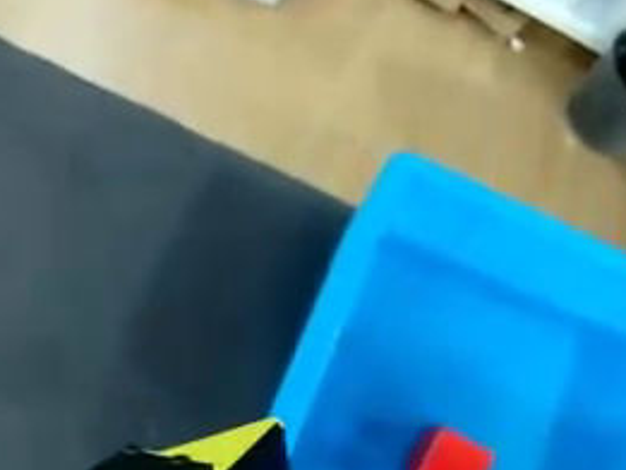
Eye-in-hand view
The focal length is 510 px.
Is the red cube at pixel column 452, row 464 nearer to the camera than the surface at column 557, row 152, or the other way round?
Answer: The red cube at pixel column 452, row 464
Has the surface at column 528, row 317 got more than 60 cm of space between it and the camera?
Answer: No
